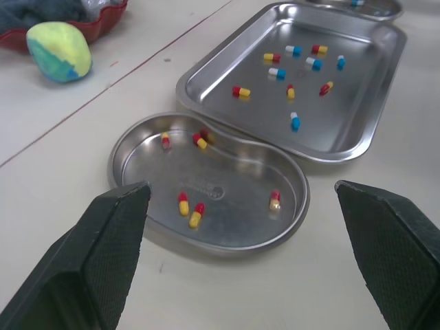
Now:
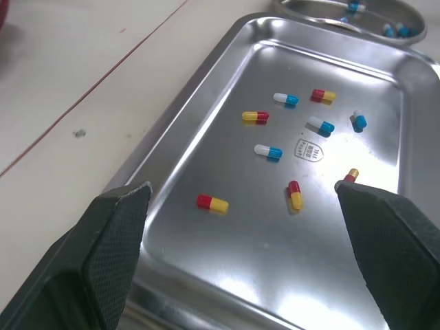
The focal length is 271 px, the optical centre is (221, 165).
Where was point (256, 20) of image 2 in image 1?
[278, 6]
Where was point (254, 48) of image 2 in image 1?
[276, 23]
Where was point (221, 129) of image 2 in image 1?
[250, 62]
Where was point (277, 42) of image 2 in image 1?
[293, 20]
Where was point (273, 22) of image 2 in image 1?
[290, 7]
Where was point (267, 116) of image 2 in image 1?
[279, 57]
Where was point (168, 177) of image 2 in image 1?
[217, 80]
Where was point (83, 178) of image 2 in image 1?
[170, 78]
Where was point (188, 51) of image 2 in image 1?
[232, 24]
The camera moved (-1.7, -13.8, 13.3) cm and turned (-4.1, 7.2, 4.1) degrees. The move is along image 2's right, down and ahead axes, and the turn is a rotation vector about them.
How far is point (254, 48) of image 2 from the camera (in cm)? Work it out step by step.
In image 1: (276, 23)
Lens distortion: small
Without the rotation = (276, 23) rotated by (4.1, -7.2, -4.1) degrees = (232, -3)
Parallax in y = -3 − 48 = -51 px
Pixels from centre = -3 − 165 = -168 px
Depth = (focal length × move down − pixels from centre × move ahead) / parallax = (271 × (-13.8) − (-168) × 13.3) / (-51) = (-3739.8 − (-2234.4)) / (-51) = -1505.4 / (-51) = 29.5 cm
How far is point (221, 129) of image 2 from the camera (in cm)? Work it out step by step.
In image 1: (250, 62)
Lens distortion: small
Without the rotation = (250, 62) rotated by (4.1, -7.2, -4.1) degrees = (208, 39)
Parallax in y = 39 − 129 = -90 px
Pixels from centre = 39 − 165 = -126 px
Depth = (focal length × move down − pixels from centre × move ahead) / parallax = (271 × (-13.8) − (-126) × 13.3) / (-90) = (-3739.8 − (-1675.8)) / (-90) = -2064 / (-90) = 22.9 cm
